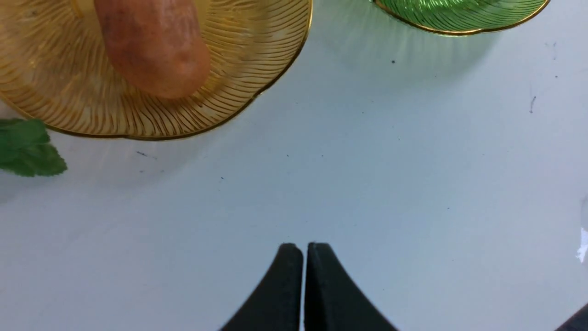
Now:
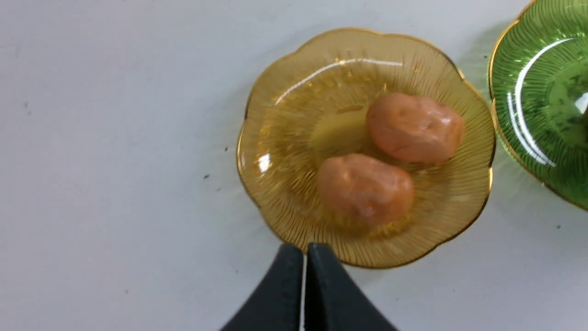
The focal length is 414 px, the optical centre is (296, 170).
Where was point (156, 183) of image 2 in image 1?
out of view
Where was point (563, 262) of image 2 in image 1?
[402, 100]
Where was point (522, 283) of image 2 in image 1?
[362, 130]
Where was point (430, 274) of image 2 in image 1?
[259, 138]
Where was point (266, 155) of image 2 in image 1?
out of view
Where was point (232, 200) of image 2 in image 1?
out of view
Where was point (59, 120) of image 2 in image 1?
out of view
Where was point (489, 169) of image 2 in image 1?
out of view
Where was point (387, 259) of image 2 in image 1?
[198, 124]
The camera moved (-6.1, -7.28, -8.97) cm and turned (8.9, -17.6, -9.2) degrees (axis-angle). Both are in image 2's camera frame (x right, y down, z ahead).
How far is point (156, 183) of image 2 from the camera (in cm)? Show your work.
Same point in image 1: out of view, so can't triangulate
Depth by eye ≈ 45.4 cm
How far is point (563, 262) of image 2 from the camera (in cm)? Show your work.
Same point in image 1: (402, 100)
Lens distortion: small
Without the rotation = (402, 100) rotated by (-8.9, 17.6, 9.2) degrees = (558, 191)
Shift in y = 191 - 262 = -71 px
Pixels from centre = 191 - 170 = 21 px
Depth = (focal length · move down - pixels from centre · move ahead) / shift = (414 · (-7.28) - 21 · (-8.97)) / (-71) = (-3013.92 - (-188.37)) / (-71) = -2825.55 / (-71) = 39.8 cm
